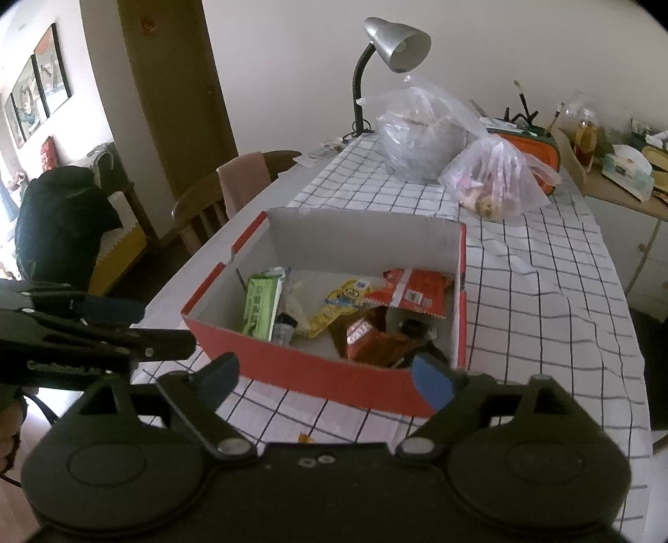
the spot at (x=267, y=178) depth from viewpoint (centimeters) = 90.6
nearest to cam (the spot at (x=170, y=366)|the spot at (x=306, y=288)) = spot at (x=170, y=366)
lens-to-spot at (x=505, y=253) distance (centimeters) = 44.3
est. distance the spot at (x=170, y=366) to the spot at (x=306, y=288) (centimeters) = 22.7
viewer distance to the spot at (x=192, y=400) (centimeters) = 7.2
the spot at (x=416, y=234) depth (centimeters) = 38.3
